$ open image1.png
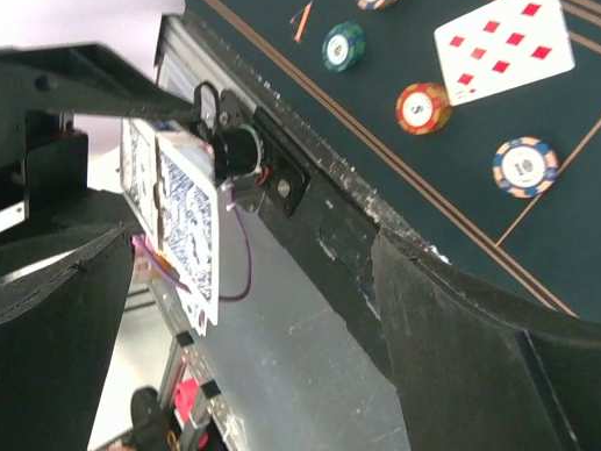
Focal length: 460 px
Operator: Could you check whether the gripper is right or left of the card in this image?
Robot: left
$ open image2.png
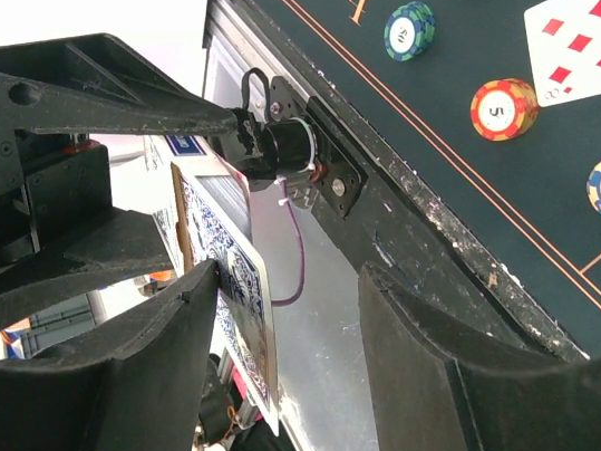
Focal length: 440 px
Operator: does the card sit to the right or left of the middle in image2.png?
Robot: right
